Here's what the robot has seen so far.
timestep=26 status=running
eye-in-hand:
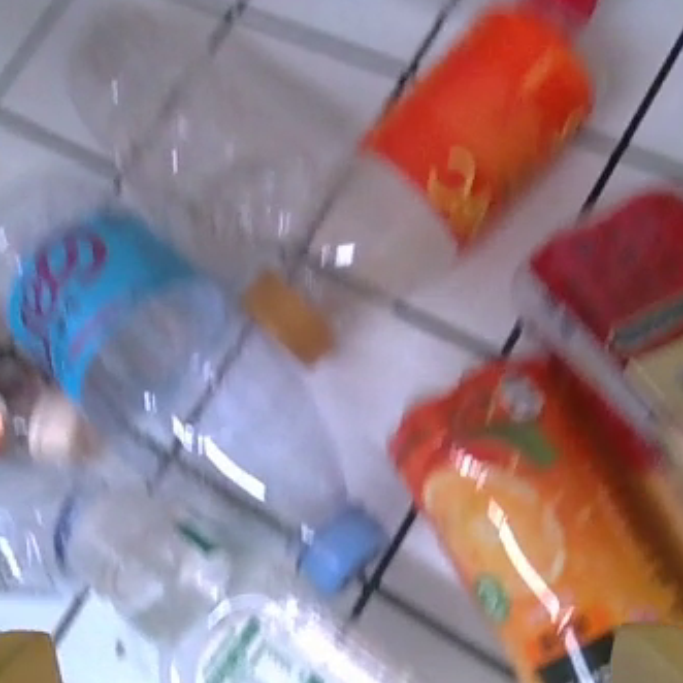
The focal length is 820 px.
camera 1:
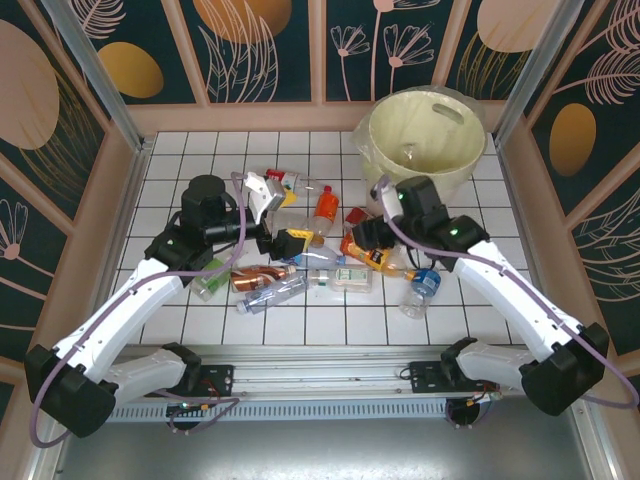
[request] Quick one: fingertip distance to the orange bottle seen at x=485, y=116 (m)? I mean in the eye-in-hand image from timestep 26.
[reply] 0.236 meters.
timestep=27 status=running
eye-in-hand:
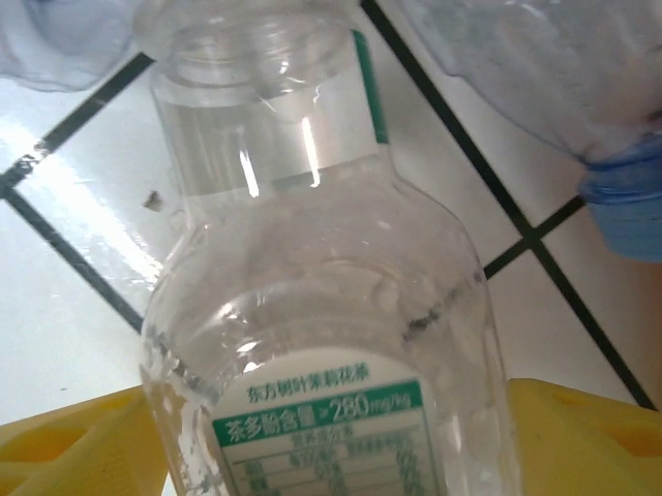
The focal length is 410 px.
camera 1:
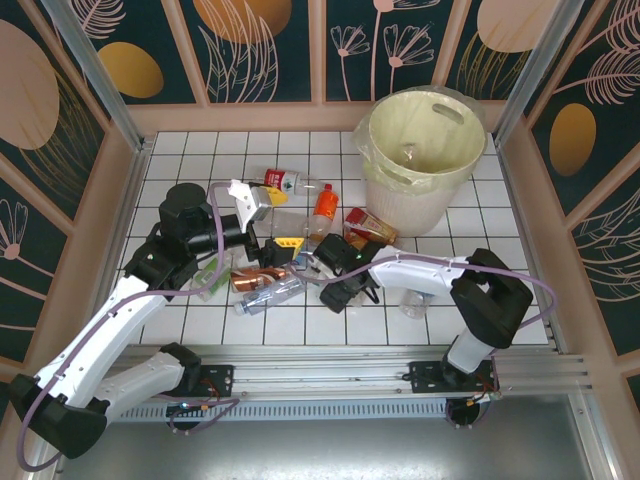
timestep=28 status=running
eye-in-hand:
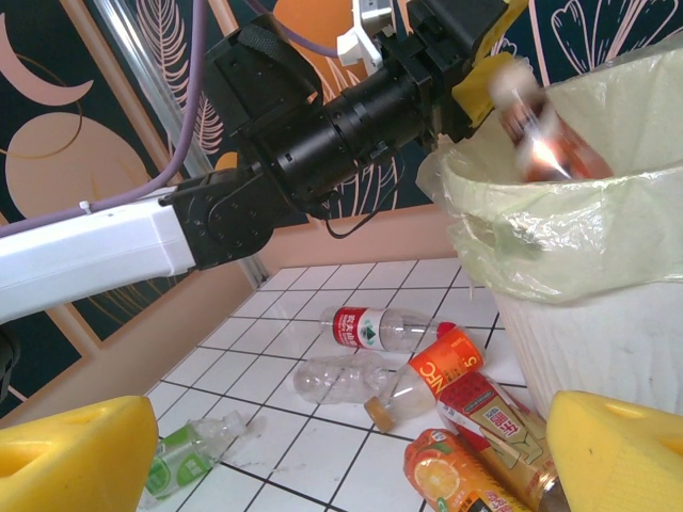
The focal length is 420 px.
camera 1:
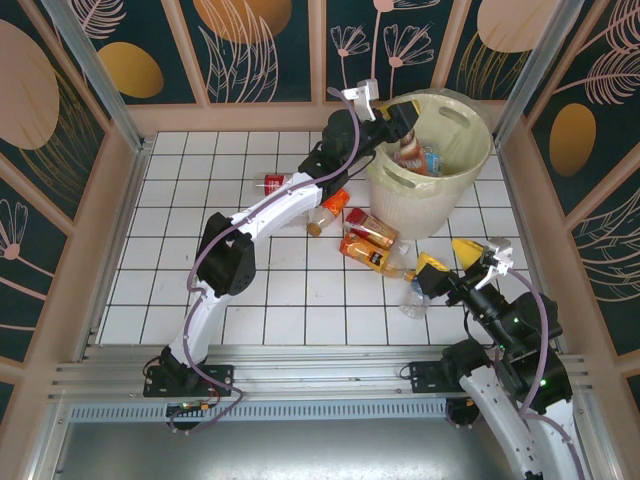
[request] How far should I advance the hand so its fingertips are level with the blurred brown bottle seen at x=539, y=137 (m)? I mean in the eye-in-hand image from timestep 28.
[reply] 0.227 meters.
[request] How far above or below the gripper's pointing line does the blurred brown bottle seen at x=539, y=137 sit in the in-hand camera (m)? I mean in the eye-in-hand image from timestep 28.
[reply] 0.019 meters up.
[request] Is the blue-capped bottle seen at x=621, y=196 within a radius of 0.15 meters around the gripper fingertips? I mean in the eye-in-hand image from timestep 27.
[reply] Yes.
